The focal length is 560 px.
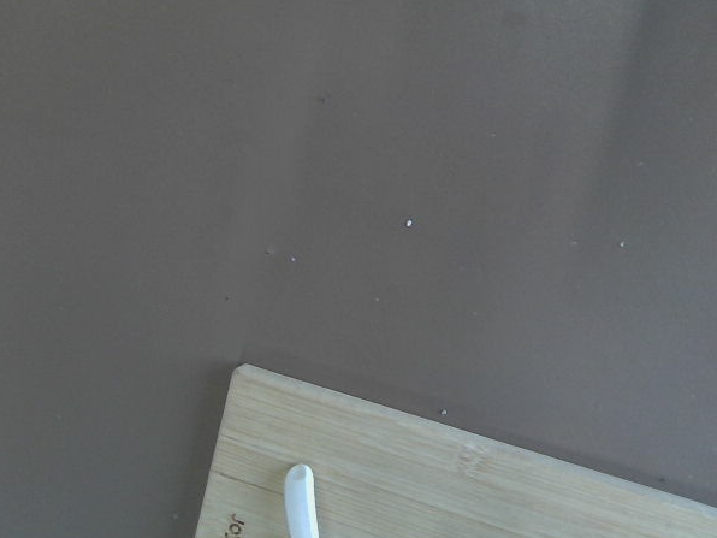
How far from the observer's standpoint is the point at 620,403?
0.30 metres

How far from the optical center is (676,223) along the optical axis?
0.965ft

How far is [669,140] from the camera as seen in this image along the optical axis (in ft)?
0.96

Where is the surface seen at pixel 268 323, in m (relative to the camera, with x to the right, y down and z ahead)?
(-0.055, 0.033, 0.337)

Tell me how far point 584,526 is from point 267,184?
0.26 meters

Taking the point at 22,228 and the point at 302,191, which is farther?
the point at 22,228

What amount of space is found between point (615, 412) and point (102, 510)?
32.6 centimetres

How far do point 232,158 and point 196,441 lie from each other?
178mm

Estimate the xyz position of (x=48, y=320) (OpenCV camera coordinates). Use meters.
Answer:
(-0.204, 0.034, 0.365)

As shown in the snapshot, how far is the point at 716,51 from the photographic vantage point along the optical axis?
0.29 metres

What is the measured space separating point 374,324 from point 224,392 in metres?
0.10

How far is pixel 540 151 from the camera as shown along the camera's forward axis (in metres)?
0.30

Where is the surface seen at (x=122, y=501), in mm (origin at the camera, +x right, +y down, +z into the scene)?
(-155, 152, 362)

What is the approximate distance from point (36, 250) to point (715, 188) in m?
0.40

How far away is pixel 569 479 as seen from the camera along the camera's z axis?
296mm

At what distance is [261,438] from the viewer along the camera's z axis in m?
0.32

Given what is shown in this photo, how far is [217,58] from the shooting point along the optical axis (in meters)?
0.33

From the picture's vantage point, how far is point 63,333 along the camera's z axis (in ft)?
1.19

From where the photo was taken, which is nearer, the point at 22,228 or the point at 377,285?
the point at 377,285

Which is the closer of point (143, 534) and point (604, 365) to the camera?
point (604, 365)

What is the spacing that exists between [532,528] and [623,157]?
0.672 ft
